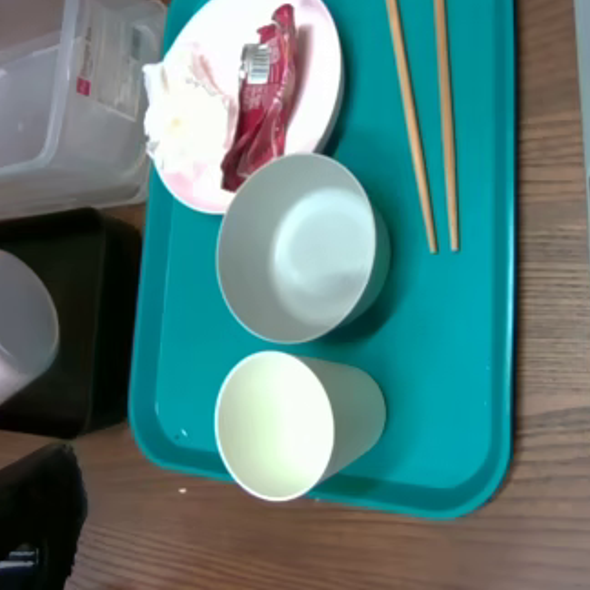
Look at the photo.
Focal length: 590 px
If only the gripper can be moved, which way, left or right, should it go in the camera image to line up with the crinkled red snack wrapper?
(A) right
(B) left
B
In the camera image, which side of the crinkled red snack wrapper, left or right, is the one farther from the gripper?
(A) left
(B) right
A
